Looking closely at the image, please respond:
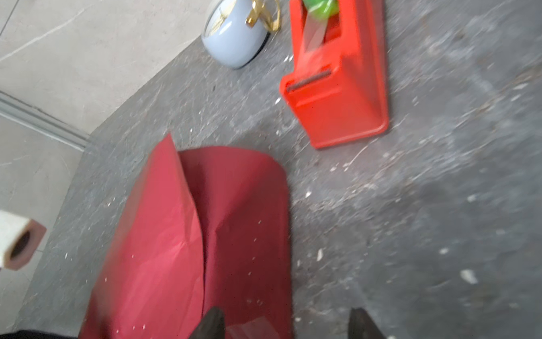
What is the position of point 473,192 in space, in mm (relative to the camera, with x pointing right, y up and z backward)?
(110, -12, -140)

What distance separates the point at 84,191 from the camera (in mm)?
578

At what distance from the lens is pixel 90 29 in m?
0.543

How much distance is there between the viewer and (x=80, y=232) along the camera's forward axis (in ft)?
1.635

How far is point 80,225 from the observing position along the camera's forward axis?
51.4cm

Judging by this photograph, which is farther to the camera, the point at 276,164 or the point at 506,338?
the point at 276,164

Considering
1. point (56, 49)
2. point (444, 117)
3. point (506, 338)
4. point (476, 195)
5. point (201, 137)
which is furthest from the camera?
point (56, 49)

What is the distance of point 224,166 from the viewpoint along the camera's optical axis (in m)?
0.177

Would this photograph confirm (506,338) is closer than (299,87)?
Yes

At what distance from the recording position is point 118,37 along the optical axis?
1.820ft

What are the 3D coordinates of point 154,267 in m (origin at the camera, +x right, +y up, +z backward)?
(-0.066, -0.053, -0.161)

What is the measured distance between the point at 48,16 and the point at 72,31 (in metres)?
0.040

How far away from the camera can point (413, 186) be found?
162mm

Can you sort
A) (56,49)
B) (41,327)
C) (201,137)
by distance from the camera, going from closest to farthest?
1. (201,137)
2. (41,327)
3. (56,49)

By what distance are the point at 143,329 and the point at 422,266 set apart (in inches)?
6.14

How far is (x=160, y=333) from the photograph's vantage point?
0.467 feet

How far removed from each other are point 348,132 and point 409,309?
108mm

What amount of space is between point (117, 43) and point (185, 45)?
132 millimetres

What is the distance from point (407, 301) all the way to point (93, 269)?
424 millimetres

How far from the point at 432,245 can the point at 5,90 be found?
91.3 centimetres

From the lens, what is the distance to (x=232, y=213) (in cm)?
16.1

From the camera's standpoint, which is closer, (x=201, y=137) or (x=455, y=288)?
(x=455, y=288)

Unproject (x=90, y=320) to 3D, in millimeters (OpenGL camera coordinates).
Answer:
(-121, -95, -191)
